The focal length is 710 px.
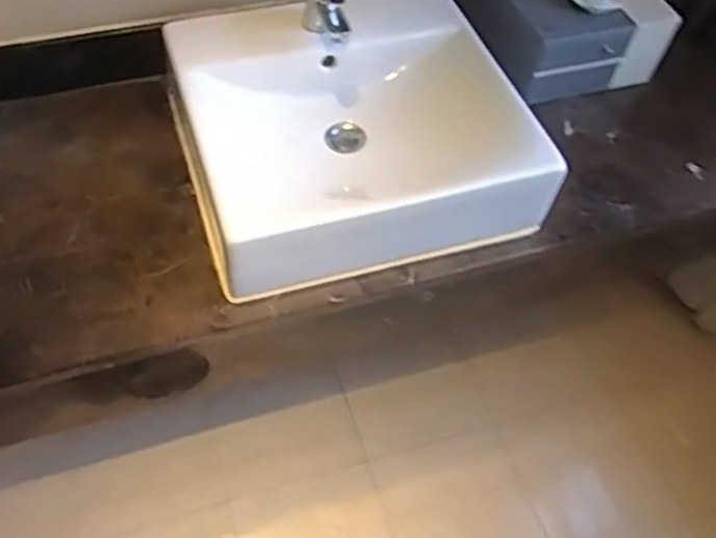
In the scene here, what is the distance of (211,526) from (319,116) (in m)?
0.85

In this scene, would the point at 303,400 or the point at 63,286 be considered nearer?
the point at 63,286

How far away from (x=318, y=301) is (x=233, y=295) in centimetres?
11.3

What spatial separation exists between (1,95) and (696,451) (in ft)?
6.31

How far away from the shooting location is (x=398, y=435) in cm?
153.8

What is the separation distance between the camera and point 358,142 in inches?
41.84

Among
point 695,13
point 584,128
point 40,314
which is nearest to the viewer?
point 40,314

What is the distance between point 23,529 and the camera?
130.6cm

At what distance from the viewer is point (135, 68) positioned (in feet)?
3.65

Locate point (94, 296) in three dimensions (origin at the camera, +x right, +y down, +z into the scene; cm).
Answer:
(-34.4, 3.7, 90.6)

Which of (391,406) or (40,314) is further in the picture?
(391,406)

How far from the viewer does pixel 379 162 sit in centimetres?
104.4

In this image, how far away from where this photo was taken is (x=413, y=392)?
5.121ft

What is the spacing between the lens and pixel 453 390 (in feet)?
5.12

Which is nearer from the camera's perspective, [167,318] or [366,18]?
[167,318]

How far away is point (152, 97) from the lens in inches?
43.82

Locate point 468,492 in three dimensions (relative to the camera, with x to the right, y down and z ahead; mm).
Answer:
(223, 454, 1493)

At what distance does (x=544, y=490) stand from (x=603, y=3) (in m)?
0.95

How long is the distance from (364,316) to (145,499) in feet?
2.25

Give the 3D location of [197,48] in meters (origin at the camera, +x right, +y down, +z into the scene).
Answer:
(-0.233, -0.321, 0.995)

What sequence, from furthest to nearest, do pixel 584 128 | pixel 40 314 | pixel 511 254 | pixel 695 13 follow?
1. pixel 695 13
2. pixel 584 128
3. pixel 511 254
4. pixel 40 314

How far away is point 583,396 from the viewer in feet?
4.95

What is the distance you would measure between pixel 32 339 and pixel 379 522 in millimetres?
861
